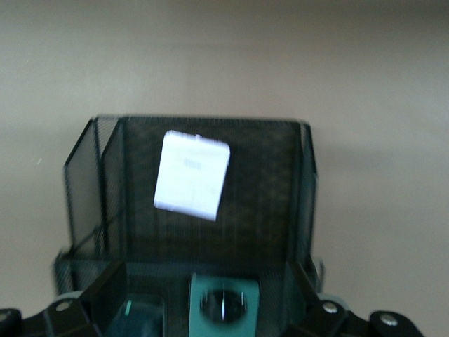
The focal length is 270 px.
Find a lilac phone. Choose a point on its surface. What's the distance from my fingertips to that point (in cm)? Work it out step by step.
Where the fingertips would meet: at (208, 268), depth ~ 16.4 cm
Lilac phone: at (191, 175), depth ~ 33.3 cm
Ahead = object depth - fingertip depth = 33.3 - 16.4 = 16.9 cm
Right of the fingertips ~ -3.1 cm
Down from the fingertips ~ -5.3 cm
Straight-line distance = sqrt(ahead**2 + right**2 + down**2) = sqrt(16.9**2 + (-3.1)**2 + (-5.3)**2) = 18.0 cm
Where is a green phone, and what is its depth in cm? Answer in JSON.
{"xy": [222, 302], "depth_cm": 26.6}
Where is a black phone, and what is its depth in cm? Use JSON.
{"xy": [140, 316], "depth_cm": 27.5}
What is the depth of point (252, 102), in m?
0.363
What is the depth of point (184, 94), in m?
0.366
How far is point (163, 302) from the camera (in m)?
0.275
